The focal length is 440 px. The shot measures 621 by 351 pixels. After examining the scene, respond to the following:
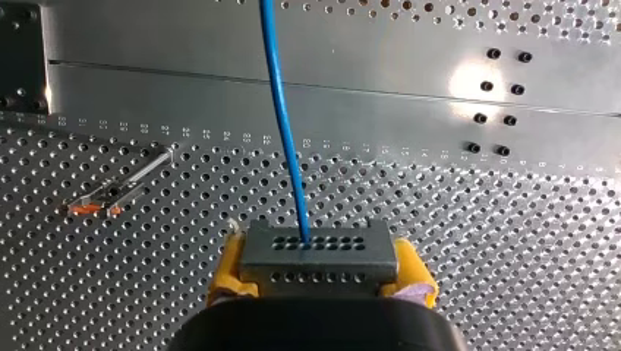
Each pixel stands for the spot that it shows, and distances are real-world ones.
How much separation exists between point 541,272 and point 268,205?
30.8cm

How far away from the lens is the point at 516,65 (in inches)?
16.50

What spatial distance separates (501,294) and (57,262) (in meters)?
0.487

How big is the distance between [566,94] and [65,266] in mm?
544

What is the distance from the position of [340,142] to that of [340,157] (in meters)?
0.015

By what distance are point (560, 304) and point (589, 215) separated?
0.109 m

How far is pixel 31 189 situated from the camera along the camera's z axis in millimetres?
451

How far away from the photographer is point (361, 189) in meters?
0.461

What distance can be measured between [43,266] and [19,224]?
0.052 meters

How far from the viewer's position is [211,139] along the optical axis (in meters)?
0.438

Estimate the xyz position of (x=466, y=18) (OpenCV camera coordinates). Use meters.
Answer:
(0.141, -0.156, 0.406)

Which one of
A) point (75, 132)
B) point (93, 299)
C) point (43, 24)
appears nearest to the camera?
point (43, 24)

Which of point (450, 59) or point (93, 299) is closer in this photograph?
point (450, 59)

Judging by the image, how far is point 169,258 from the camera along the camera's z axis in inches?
18.77

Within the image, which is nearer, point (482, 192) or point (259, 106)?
point (259, 106)

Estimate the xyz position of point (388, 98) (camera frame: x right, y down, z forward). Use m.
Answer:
(0.074, -0.087, 0.428)

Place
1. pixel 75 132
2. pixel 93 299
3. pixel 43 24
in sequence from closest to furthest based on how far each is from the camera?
pixel 43 24
pixel 75 132
pixel 93 299

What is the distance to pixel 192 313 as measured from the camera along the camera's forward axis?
1.639 feet

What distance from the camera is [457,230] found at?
471 millimetres

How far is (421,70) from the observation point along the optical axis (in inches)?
16.53

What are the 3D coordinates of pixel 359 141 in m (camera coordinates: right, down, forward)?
(0.047, -0.047, 0.440)

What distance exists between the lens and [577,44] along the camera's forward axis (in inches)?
16.31
